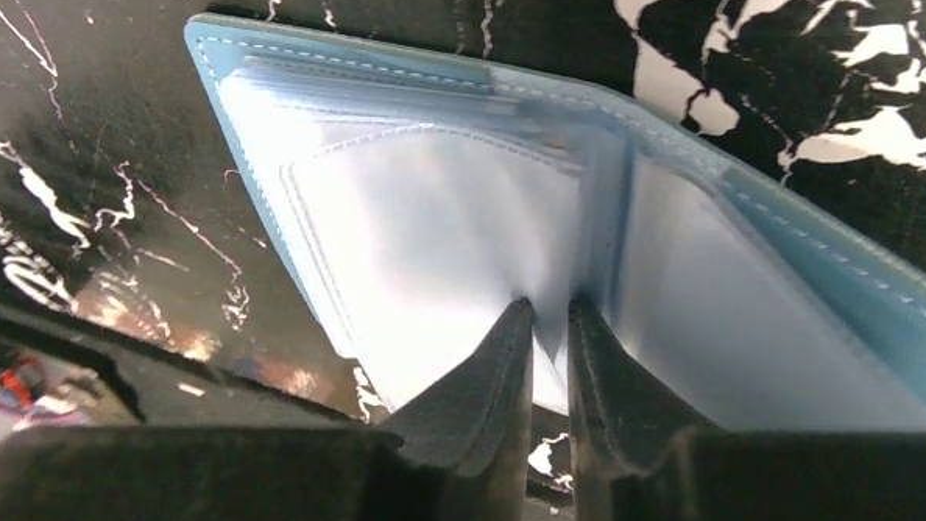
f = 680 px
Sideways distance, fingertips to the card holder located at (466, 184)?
Something like 1.4 cm left.

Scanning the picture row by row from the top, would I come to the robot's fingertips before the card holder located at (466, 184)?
No.

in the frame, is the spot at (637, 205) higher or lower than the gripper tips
In the frame, the spot at (637, 205) appears higher than the gripper tips.

